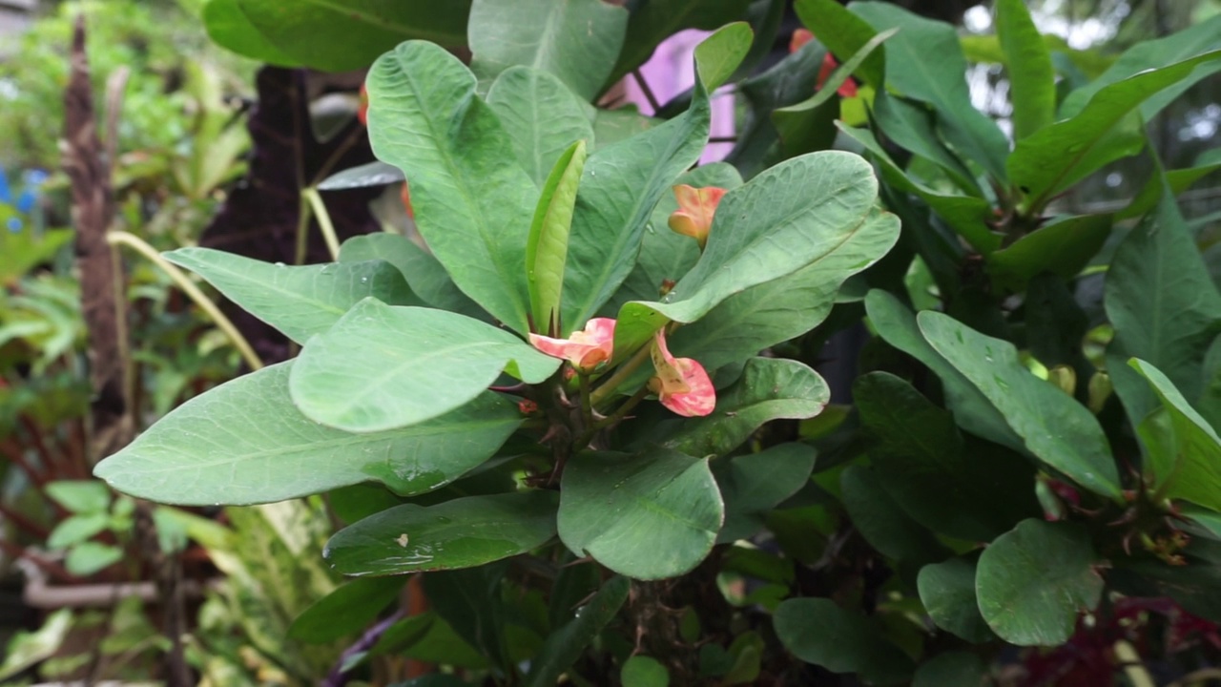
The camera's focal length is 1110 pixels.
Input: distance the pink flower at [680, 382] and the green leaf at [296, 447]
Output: 4.4 inches.
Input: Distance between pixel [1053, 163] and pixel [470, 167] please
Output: 8.1 inches.
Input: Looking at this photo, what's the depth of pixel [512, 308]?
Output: 13.5 inches.
